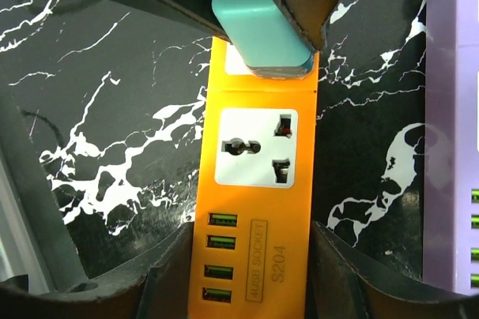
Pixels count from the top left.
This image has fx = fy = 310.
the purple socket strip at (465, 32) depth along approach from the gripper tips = 4 cm
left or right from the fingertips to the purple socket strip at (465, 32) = Right
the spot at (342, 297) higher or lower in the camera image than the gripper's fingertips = Lower
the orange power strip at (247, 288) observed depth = 12 cm
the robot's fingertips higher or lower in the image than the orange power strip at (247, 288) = Higher
